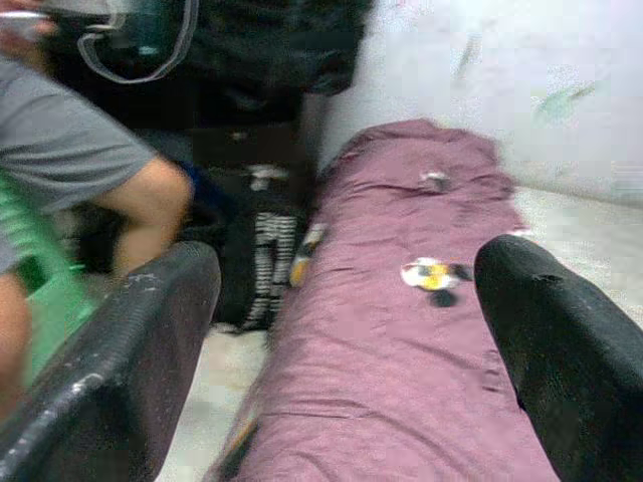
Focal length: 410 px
Of the blanket at (402, 363) and the spot at (242, 28), the camera is closer to the blanket at (402, 363).
As the crow flies, the spot at (293, 137) to the blanket at (402, 363) is 25.9 inches.
Seen from the camera, of the spot at (183, 208) and the spot at (52, 196) the further one is the spot at (183, 208).
